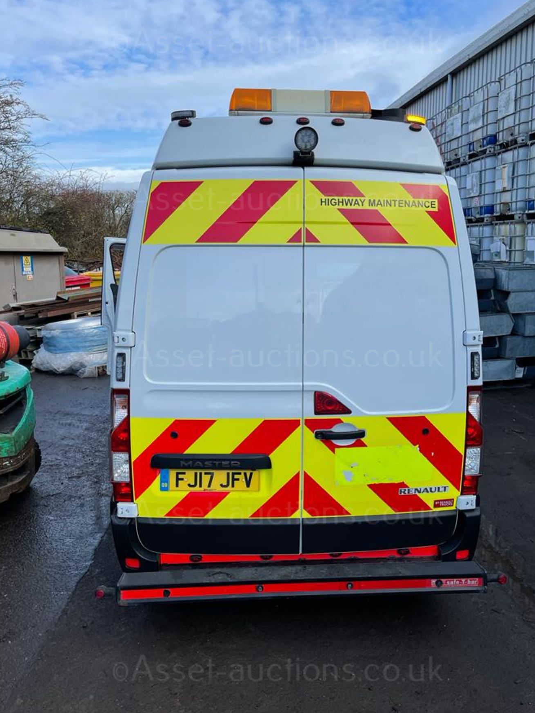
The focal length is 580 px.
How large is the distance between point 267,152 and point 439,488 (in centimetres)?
185

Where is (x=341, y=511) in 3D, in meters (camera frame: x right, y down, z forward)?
(0.36, 0.76, 2.82)

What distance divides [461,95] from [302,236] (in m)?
10.0

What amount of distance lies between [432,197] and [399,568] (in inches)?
71.2

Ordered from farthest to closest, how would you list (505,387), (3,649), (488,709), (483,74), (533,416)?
(483,74) > (505,387) > (533,416) > (3,649) > (488,709)

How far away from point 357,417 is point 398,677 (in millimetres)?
1268

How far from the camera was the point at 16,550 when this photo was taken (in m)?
4.17

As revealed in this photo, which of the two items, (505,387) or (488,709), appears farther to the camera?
(505,387)

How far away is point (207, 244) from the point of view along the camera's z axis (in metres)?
2.68

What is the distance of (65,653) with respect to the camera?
9.82 feet

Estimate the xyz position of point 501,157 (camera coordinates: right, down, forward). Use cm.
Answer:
(392, -333, 959)

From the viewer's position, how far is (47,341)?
10.2 metres

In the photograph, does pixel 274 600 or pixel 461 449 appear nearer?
pixel 461 449

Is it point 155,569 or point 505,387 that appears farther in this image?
point 505,387

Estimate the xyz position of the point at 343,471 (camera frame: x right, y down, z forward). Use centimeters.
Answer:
(37, 56, 278)

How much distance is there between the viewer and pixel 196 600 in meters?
2.72

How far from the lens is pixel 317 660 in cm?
289

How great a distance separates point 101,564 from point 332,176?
293cm

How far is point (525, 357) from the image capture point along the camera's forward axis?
28.1 feet

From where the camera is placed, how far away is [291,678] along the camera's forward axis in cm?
277

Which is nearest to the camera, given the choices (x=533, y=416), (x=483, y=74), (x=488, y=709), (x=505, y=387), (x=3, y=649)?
(x=488, y=709)

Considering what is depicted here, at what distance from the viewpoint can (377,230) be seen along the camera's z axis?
271 centimetres

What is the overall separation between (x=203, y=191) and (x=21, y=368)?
3031mm
